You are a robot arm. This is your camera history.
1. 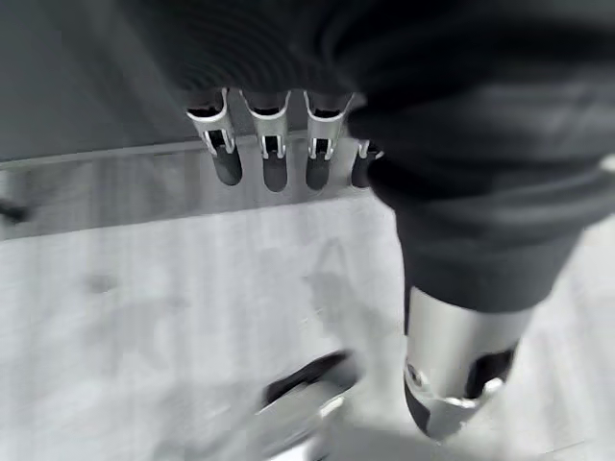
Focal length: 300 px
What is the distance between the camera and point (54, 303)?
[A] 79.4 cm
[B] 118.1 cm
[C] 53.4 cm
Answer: [C]
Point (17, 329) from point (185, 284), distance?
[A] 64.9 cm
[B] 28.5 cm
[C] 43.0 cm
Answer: [B]
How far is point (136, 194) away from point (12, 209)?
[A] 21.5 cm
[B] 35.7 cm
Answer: [A]
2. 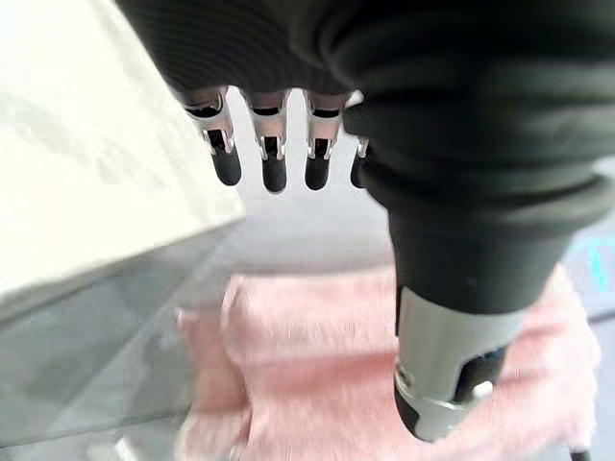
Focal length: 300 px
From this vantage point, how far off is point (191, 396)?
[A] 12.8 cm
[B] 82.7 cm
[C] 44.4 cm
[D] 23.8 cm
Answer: [C]
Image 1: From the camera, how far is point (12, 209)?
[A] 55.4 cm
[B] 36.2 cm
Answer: [A]
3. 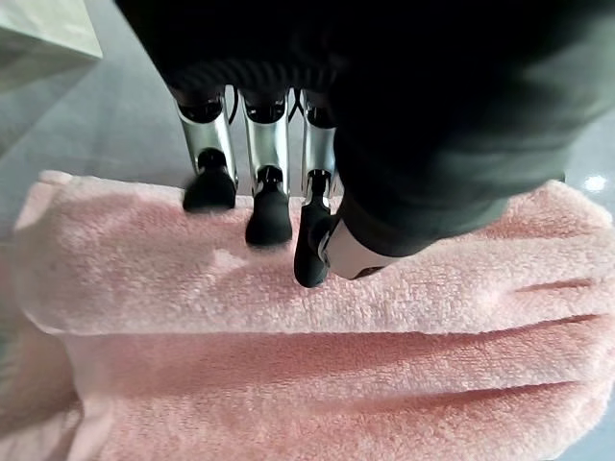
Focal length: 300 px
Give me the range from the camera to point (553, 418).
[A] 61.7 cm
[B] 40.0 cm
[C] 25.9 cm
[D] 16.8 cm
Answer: [D]
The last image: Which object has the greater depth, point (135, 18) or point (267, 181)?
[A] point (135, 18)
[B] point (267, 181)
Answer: [B]
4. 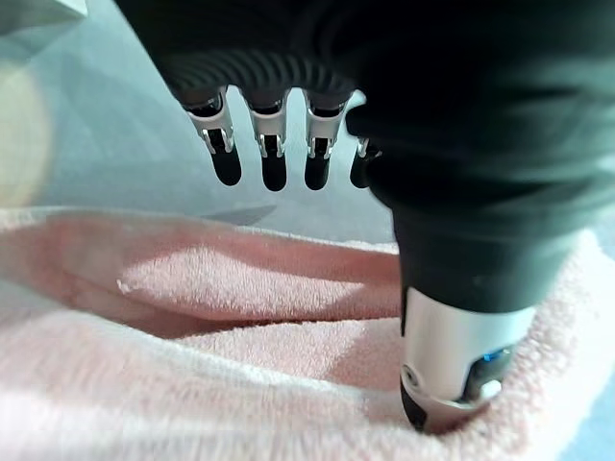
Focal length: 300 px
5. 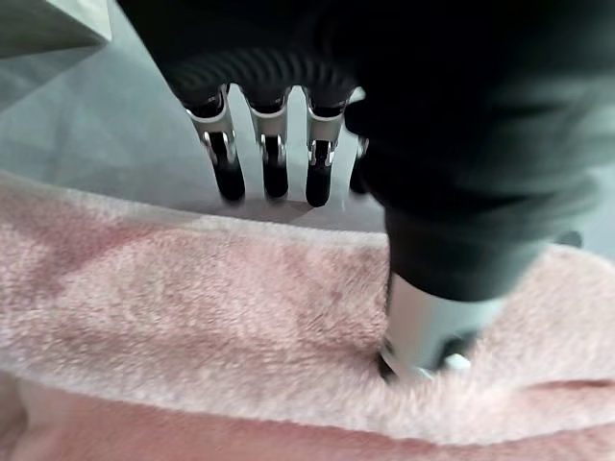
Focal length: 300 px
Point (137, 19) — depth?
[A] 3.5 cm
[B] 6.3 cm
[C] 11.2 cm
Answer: [B]
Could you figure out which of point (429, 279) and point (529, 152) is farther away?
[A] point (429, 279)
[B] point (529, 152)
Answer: [A]
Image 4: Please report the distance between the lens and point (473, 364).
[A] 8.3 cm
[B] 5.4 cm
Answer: [A]
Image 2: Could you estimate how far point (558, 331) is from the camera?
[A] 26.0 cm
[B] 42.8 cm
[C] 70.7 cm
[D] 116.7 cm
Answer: [A]
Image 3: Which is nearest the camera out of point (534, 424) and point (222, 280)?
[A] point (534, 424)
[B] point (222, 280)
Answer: [B]
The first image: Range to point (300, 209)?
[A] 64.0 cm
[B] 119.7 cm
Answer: [A]
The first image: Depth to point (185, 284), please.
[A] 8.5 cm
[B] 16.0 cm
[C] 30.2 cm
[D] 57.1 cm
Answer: [D]
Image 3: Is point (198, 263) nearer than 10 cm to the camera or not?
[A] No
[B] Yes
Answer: [A]
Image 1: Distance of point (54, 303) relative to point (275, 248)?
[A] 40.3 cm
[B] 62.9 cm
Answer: [A]
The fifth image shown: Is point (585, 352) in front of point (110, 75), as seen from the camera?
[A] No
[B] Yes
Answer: [B]
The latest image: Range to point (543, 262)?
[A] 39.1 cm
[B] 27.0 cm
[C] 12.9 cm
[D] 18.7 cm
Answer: [C]
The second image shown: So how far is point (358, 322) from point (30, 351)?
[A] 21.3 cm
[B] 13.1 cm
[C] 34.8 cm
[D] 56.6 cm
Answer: [D]
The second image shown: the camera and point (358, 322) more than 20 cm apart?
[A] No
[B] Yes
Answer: [B]
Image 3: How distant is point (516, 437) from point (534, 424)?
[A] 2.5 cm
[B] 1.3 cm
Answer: [B]
